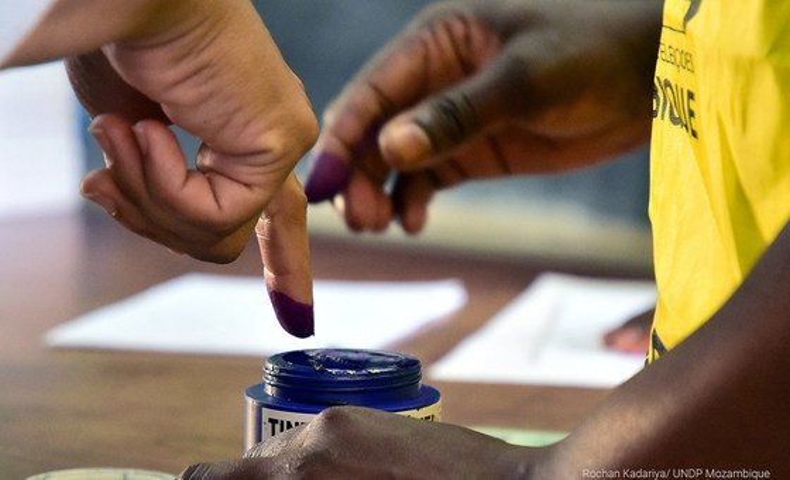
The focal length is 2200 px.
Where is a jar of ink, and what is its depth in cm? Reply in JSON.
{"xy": [335, 387], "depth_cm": 70.9}
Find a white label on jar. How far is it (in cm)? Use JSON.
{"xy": [296, 418], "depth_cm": 70.8}
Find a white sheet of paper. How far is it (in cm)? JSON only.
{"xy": [254, 316], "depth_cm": 122.5}
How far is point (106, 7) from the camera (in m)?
0.676
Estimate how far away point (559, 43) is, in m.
1.013
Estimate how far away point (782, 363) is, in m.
0.610
